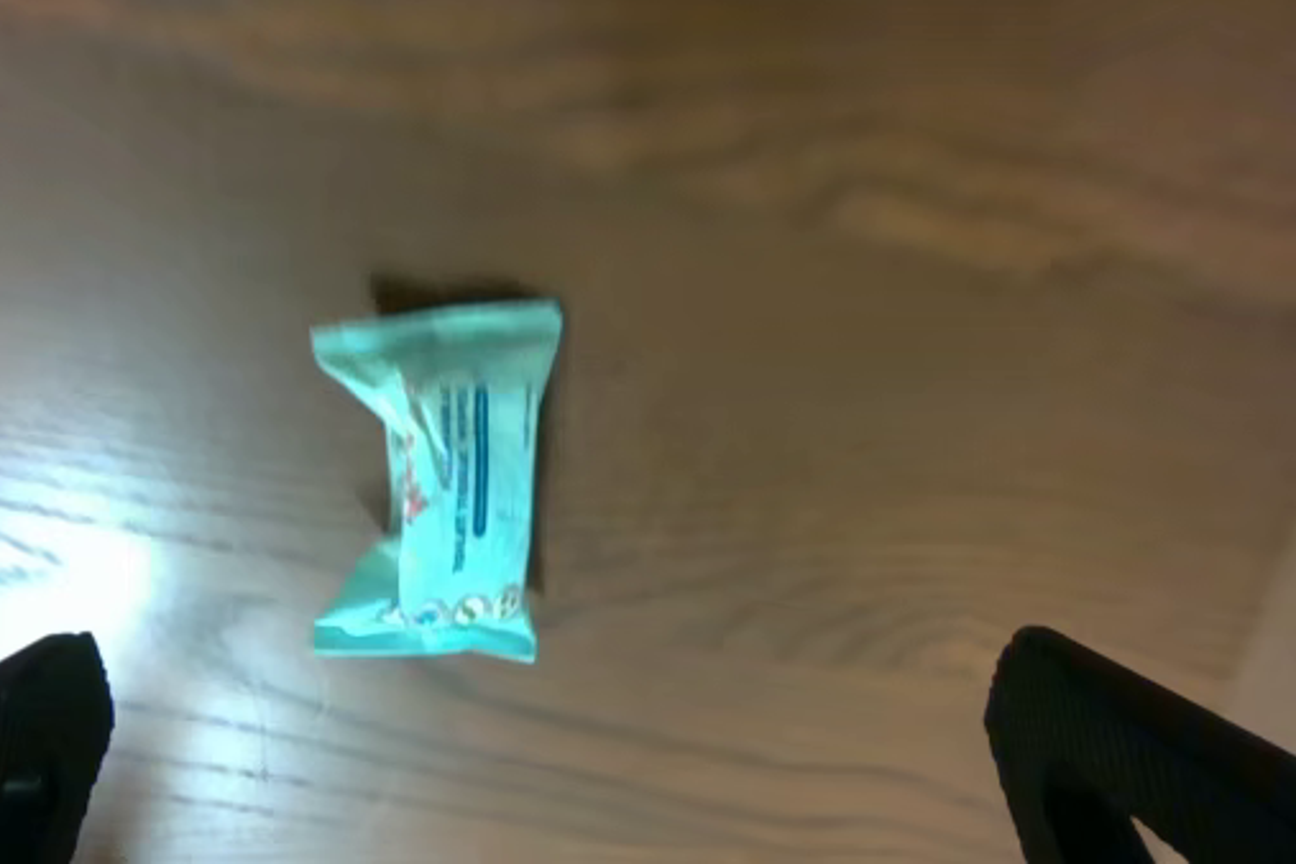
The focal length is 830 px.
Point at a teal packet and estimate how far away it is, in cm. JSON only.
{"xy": [443, 366], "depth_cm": 26.7}
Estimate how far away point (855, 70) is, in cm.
30.4
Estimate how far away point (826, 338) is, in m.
0.326
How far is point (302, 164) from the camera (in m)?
0.279
